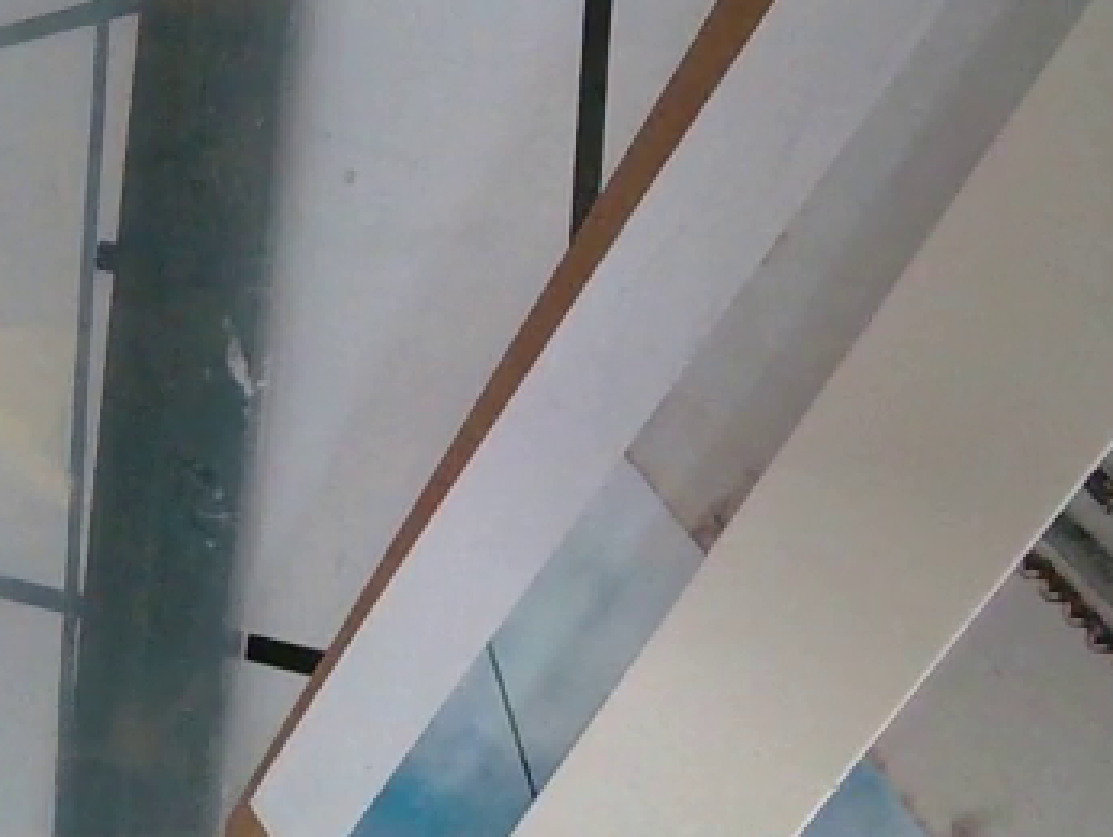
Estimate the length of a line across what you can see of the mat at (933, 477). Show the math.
True size ~ 2.5 cm
Opposite edges: (819, 399), (1030, 545)
Size in the image = sqrt((1030 - 819)**2 + (545 - 399)**2) = 257 px
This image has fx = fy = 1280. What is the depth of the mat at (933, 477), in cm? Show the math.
Distance from the camera = focal length * true size / size in the image = 1280 * 2.5 / 257 = 12.5 cm
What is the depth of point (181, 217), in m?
0.20
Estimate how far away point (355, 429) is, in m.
0.17
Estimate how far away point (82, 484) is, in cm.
21.3
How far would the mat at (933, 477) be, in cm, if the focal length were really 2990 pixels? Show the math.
Distance from the camera = focal length * true size / size in the image = 2990 * 2.5 / 257 = 29.1 cm
